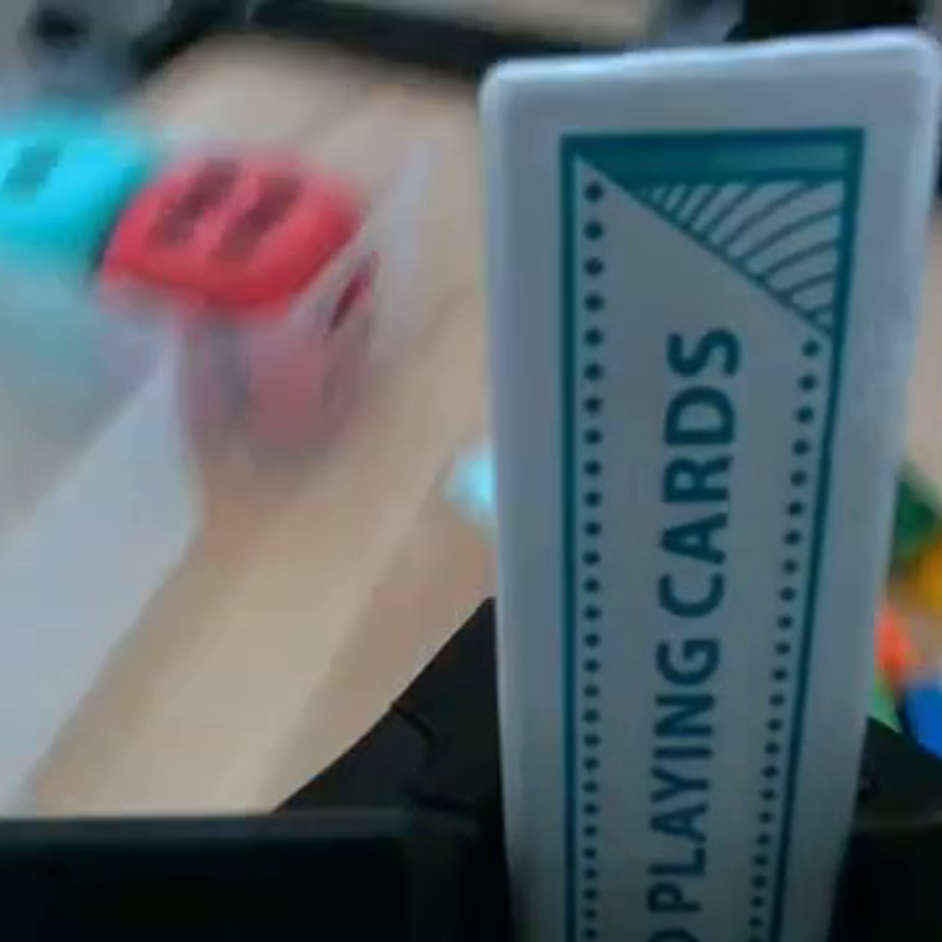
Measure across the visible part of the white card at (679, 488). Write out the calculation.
Actual span ~ 2.2 cm
Edges: (497, 492), (890, 484)
Apparent span = sqrt((890 - 497)**2 + (492 - 484)**2) = 393 px
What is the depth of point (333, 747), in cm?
26.4
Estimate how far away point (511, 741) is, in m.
0.06
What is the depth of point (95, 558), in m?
0.26
